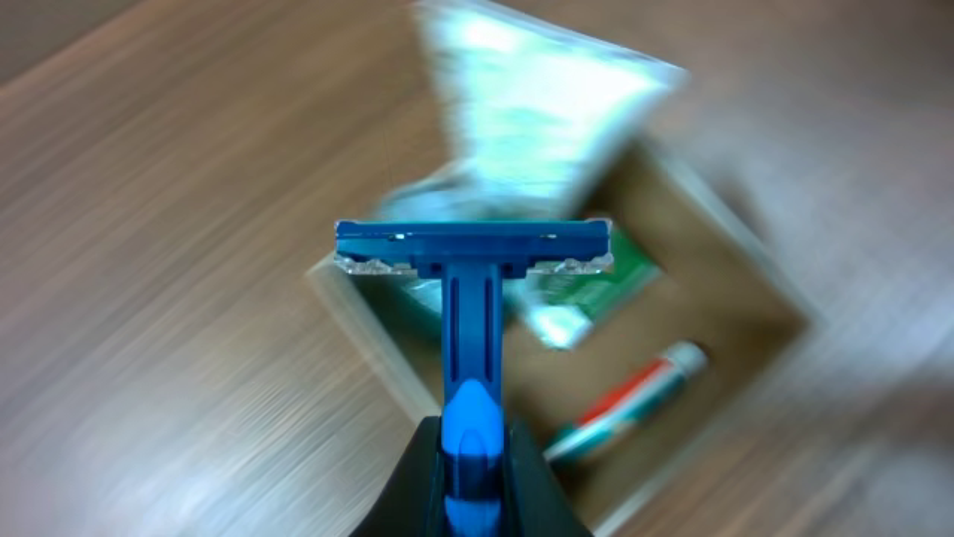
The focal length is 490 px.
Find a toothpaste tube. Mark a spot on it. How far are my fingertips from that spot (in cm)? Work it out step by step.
Where the fingertips would meet: pixel (473, 441), depth ≈ 9.5 cm
Toothpaste tube: pixel (628, 404), depth ≈ 31.3 cm
Forward = object depth - fingertip depth = 31.3 - 9.5 = 21.8 cm
Right of the fingertips ≈ 9.8 cm
Down from the fingertips ≈ 5.4 cm
Distance = √(forward² + right² + down²) = √(21.8² + 9.8² + 5.4²) = 24.5 cm
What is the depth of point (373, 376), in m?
0.331
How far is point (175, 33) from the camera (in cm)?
39.8
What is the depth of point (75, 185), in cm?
36.6
